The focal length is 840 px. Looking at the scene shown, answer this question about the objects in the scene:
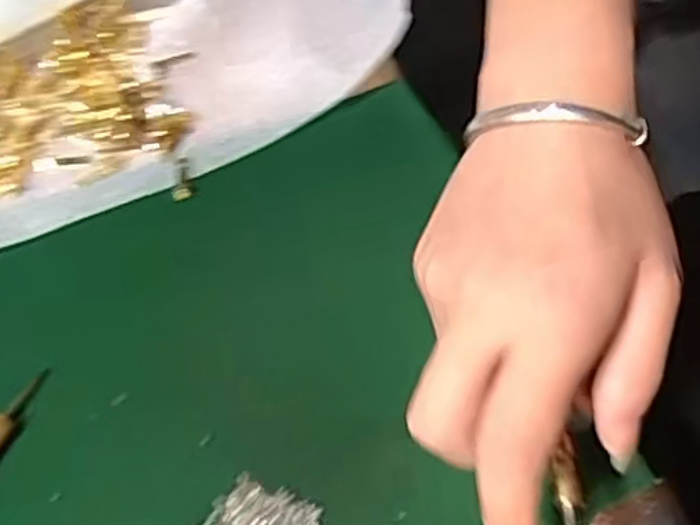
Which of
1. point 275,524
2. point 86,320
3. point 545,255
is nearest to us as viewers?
point 545,255

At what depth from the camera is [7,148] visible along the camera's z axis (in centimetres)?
35.5

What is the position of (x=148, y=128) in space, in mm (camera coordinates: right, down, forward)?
(-82, -56, 357)

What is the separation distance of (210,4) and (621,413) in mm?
254

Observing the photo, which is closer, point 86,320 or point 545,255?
point 545,255

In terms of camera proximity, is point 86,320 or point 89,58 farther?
point 89,58

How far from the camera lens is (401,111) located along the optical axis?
1.166 ft

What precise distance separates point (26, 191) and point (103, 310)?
0.07 metres

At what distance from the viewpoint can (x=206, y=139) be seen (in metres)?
0.35

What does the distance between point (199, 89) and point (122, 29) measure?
5.0 centimetres

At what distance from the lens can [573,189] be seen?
225 mm

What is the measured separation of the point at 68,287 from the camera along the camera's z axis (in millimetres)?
321

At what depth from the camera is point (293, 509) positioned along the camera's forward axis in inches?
11.23

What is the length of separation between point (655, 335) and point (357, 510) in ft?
0.38

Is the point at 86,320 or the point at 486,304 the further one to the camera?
the point at 86,320

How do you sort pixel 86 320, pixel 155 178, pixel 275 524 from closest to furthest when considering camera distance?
pixel 275 524, pixel 86 320, pixel 155 178

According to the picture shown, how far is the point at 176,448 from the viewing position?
29.5cm

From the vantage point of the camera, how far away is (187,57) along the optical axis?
369mm

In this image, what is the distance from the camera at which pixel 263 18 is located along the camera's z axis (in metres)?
0.37

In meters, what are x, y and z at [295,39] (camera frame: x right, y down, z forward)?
(-0.023, -0.097, 0.364)

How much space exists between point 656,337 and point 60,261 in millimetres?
216

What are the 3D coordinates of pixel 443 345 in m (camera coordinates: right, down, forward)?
(0.027, 0.023, 0.233)

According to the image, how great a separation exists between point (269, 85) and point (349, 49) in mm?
38
